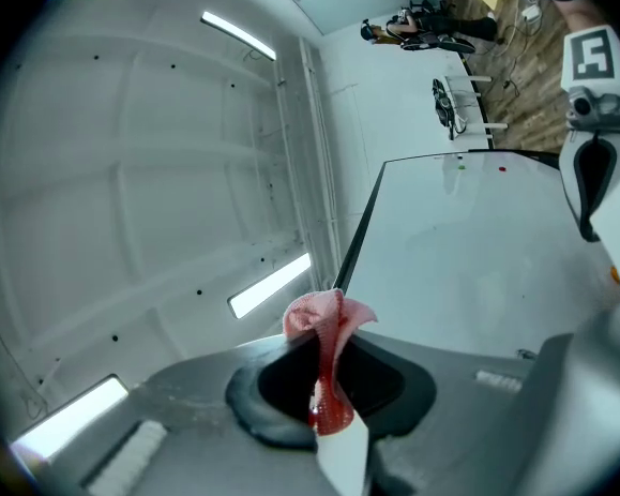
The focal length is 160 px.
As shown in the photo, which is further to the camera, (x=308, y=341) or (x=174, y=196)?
(x=174, y=196)

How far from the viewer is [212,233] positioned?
1943 mm

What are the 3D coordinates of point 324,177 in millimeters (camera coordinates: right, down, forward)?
(228, -1121, 2422)

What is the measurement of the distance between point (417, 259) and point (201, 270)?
7.139ft

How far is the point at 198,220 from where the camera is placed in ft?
5.889

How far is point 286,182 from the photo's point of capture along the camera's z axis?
311.2cm

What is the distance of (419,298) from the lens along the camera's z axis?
0.157 m

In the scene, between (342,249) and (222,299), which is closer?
(222,299)

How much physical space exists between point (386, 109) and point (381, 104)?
4.98 inches

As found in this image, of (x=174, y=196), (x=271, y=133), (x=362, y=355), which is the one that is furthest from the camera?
(x=271, y=133)

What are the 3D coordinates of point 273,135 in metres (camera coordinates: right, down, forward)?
(-0.740, -2.197, 2.769)

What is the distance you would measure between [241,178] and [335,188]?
5.466 ft

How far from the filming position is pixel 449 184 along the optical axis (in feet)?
1.197

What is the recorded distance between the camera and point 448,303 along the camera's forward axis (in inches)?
5.33

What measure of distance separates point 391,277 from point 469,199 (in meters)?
0.310

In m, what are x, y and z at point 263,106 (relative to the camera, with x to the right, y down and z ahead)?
(-0.938, -2.738, 2.507)

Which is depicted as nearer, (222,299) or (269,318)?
(222,299)

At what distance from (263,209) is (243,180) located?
570 mm

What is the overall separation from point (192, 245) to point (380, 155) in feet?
9.995

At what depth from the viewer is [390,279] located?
0.648ft

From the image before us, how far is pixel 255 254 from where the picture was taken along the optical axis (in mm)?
2463

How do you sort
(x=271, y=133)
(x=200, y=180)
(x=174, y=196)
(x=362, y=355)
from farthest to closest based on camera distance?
(x=271, y=133) > (x=200, y=180) > (x=174, y=196) > (x=362, y=355)

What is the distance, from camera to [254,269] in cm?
241.9
